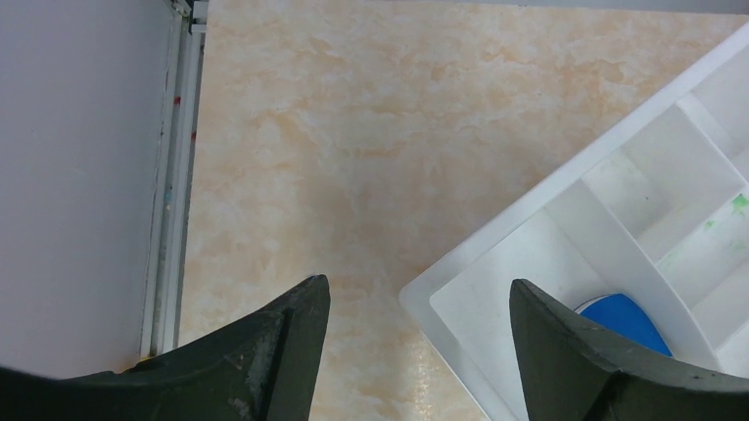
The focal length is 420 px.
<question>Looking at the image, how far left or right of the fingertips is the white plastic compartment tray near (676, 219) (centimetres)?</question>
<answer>14.0 cm to the right</answer>
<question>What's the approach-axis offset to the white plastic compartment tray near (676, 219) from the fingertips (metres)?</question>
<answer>0.071 m</answer>
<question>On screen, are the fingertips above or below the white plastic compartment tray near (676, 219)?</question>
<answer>below</answer>
